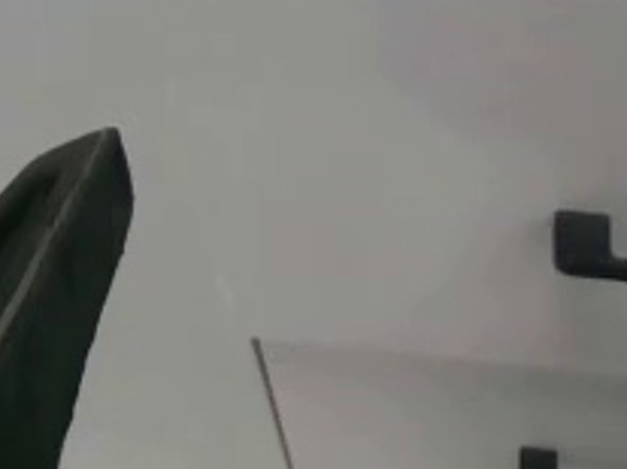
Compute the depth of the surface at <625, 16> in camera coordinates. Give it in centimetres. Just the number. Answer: 27.5
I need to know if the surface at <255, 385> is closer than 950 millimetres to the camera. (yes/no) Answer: yes
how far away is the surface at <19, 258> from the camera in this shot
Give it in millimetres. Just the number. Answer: 105
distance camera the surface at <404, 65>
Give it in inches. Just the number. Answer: 12.1
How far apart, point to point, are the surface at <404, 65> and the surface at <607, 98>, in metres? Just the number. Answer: 0.064
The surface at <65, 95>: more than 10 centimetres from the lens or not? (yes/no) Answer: yes
